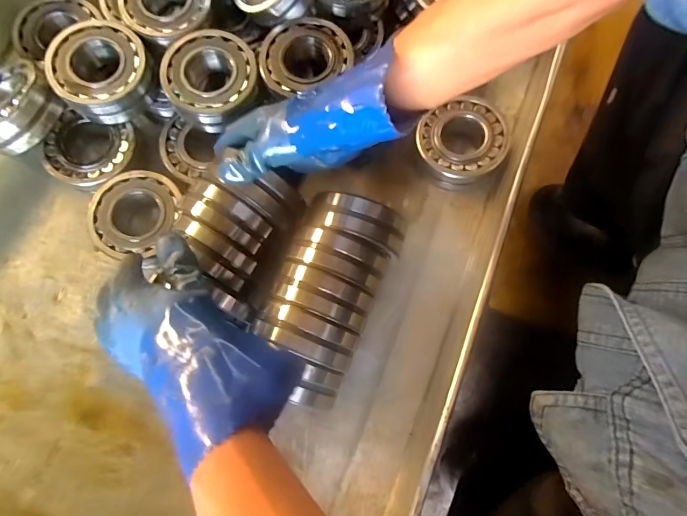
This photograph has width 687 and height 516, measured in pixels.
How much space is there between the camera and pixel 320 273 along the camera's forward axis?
400 millimetres

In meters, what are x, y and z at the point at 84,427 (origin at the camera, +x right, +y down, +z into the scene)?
(-0.307, 0.202, 0.470)

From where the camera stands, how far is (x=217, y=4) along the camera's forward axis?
23.09 inches

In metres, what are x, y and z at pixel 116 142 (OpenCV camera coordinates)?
(-0.294, -0.149, 0.513)

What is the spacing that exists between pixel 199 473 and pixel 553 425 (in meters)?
0.22

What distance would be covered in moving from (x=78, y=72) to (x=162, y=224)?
0.673 ft

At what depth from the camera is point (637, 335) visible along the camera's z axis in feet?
0.66

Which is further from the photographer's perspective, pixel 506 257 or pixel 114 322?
pixel 506 257

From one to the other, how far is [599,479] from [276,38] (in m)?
0.54

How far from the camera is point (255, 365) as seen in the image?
0.31 m

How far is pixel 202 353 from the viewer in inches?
11.79

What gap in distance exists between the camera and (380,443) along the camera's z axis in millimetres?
468

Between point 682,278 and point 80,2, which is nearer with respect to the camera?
point 682,278

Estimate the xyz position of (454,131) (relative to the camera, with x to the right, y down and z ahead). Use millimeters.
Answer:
(157, -177, 556)

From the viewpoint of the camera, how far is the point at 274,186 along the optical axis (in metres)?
0.41

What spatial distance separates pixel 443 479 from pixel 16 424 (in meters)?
0.56

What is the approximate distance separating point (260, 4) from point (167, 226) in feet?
0.98

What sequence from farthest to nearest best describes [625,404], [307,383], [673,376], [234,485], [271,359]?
[307,383] > [271,359] > [234,485] > [625,404] > [673,376]

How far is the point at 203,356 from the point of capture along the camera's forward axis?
29.8 cm

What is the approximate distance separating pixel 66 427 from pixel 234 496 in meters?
0.35

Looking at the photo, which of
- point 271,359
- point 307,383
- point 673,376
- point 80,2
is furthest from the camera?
point 80,2

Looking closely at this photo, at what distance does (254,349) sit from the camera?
0.32 m
